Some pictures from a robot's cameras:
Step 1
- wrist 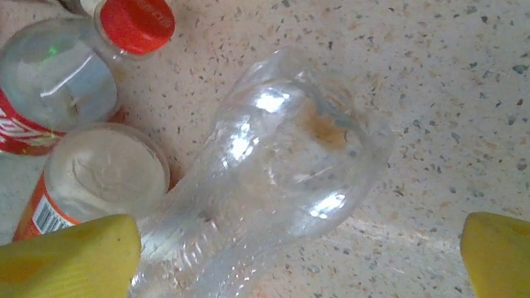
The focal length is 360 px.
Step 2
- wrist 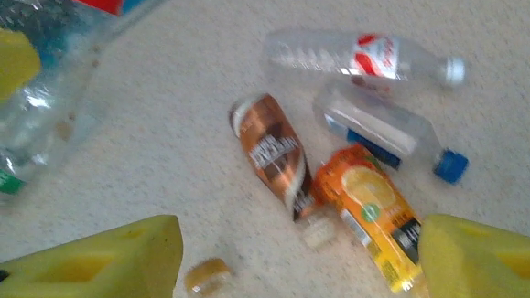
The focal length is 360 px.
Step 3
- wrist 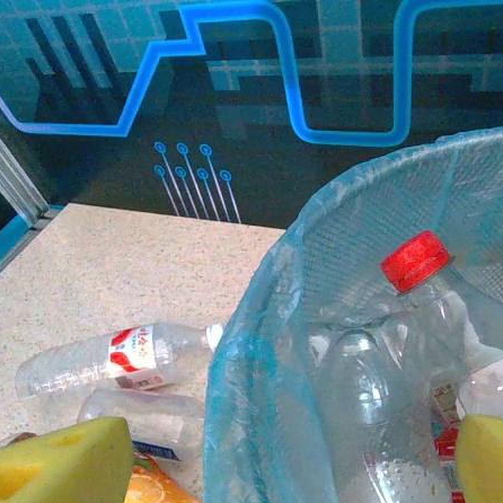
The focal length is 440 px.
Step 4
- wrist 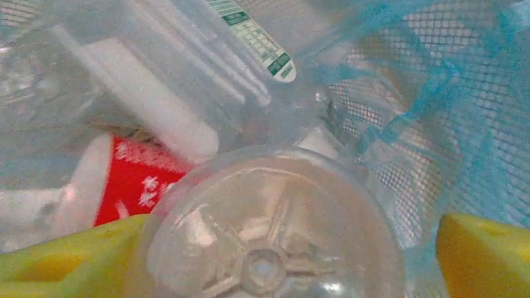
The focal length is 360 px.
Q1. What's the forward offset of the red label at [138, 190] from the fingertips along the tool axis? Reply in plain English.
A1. In the pointing direction, the distance still to close between the jaws and the red label at [138, 190] is 1.2 inches.

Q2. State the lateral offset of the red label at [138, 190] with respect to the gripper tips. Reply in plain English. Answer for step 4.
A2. The horizontal offset in the image from the tool tip to the red label at [138, 190] is 2.2 inches to the left.

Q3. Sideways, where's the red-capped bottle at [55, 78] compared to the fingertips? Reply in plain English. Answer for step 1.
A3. The left/right gap between the gripper fingers and the red-capped bottle at [55, 78] measures 4.8 inches to the left.

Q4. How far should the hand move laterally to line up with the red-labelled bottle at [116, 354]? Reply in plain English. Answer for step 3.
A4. Compared with the fingertips, the red-labelled bottle at [116, 354] sits off to the side by 7.1 inches to the left.

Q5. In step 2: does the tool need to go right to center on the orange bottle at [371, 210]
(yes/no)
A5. Yes.

